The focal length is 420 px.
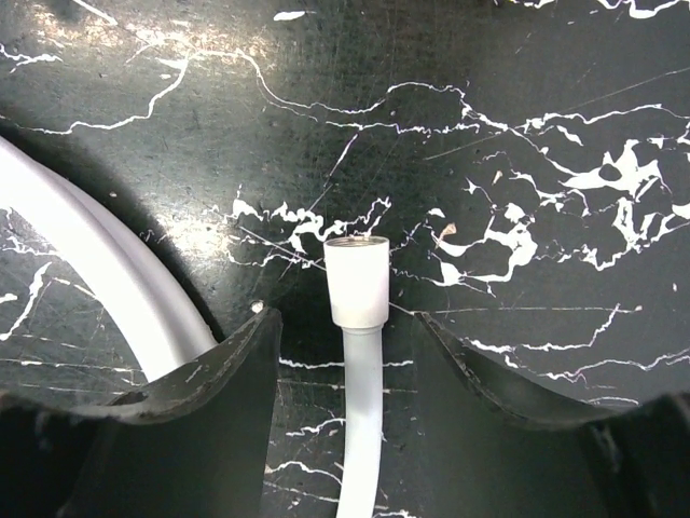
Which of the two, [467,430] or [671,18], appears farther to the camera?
[671,18]

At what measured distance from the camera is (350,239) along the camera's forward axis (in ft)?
0.507

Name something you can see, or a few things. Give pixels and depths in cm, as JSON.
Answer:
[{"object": "white hose", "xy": [360, 431], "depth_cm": 16.1}]

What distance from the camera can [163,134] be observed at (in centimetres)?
14.4

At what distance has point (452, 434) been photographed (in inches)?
3.47

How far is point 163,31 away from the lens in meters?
0.139

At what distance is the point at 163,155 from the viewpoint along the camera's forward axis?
14.5cm

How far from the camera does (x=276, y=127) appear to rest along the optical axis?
0.148 m

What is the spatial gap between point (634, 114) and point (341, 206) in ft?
0.390

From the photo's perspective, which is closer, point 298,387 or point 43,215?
point 43,215

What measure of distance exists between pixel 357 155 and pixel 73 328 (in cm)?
12.0

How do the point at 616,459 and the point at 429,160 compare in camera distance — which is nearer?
the point at 616,459

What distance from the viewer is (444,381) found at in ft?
0.313

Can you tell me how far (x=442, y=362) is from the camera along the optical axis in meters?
0.097

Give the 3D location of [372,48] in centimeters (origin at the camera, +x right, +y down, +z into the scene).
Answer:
(0.8, -7.5, 14.7)

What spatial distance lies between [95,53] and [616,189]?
7.68 inches

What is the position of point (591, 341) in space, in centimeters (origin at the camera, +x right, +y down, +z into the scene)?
(10.1, 3.3, 17.5)

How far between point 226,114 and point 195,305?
0.226 ft
